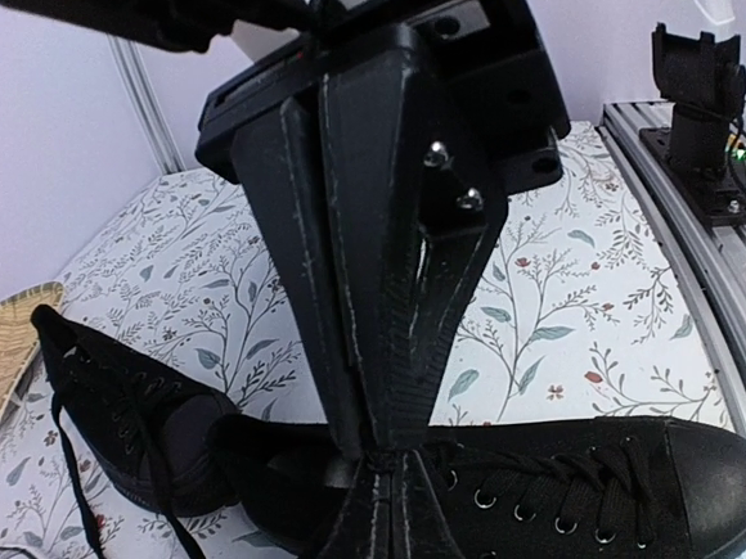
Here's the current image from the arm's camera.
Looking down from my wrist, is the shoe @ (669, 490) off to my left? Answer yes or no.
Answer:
No
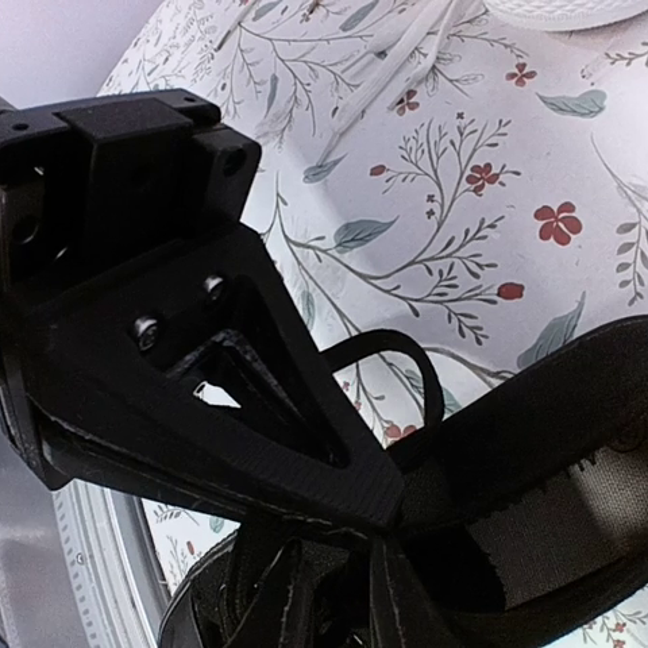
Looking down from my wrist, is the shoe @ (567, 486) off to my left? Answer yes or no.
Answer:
No
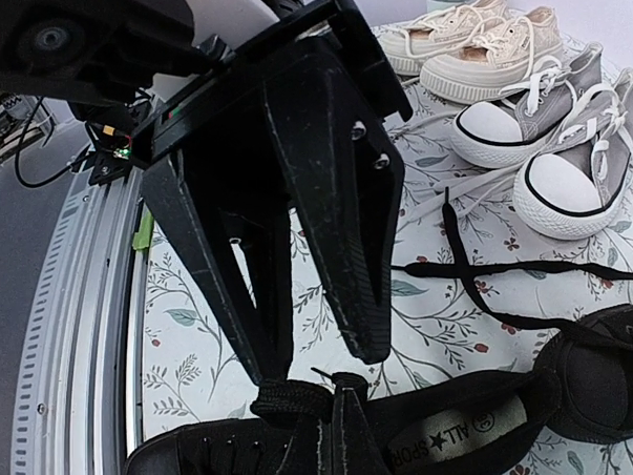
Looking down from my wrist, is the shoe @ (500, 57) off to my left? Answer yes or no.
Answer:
No
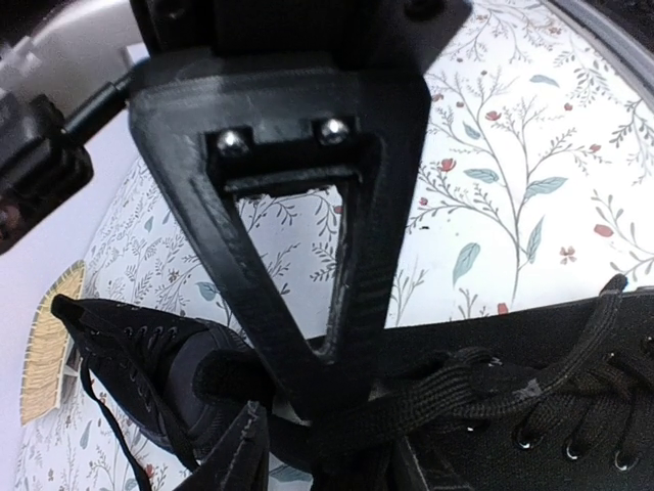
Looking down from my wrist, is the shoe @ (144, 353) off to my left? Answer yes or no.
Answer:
Yes
